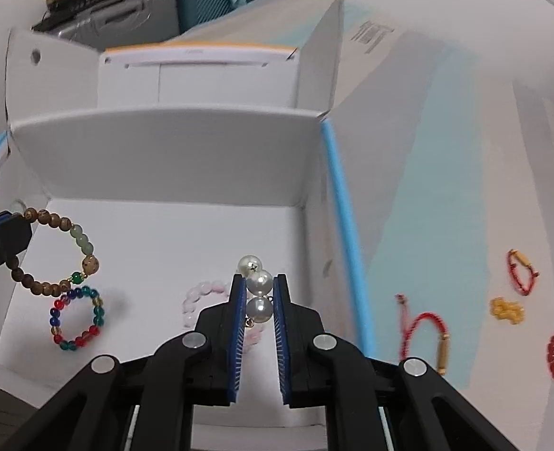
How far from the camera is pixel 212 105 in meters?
0.222

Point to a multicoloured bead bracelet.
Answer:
[76, 321]

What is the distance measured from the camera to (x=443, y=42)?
809mm

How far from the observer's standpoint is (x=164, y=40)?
0.748 metres

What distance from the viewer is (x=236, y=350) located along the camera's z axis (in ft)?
0.262

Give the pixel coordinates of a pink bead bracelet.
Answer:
(198, 297)

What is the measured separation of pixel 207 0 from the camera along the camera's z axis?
2.551 ft

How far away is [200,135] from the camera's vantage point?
241 mm

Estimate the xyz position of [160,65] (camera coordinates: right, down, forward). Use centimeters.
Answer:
(-18.4, -25.4, 39.1)

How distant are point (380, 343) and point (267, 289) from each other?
0.555 feet

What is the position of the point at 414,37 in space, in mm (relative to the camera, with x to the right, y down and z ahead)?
(491, -645, 783)

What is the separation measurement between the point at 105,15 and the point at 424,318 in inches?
36.70

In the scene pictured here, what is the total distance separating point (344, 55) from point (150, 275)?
69.0 centimetres

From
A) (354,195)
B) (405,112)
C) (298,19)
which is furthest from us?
(298,19)

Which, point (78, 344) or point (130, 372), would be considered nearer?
point (130, 372)

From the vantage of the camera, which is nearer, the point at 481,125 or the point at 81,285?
the point at 81,285

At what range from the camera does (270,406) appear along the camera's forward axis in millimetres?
201

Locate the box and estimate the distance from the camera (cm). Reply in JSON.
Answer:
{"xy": [169, 150], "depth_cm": 25.1}

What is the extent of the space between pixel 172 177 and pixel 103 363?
0.787 feet

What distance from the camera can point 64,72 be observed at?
286 millimetres
